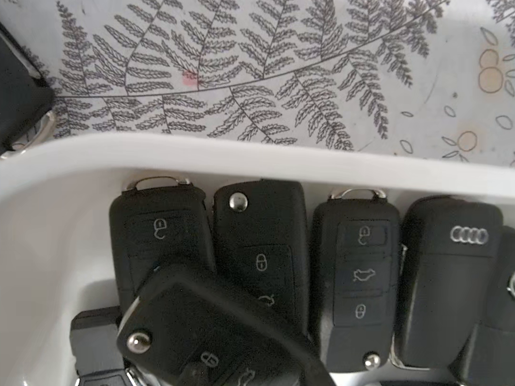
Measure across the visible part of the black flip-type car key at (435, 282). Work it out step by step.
True span ≈ 3.3 cm
Opposite edges: (400, 278), (486, 288)
Span in pixels = √((486 − 400)² + (288 − 278)²) = 87 px
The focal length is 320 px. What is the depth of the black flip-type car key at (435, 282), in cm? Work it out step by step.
Distance = focal length × true span / span in pixels = 320 × 3.3 / 87 = 12.1 cm
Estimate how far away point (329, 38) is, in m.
0.120
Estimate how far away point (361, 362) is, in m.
0.124
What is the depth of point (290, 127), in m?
0.124
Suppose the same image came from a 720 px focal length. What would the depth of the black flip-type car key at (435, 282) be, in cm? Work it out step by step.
Distance = focal length × true span / span in pixels = 720 × 3.3 / 87 = 27.3 cm
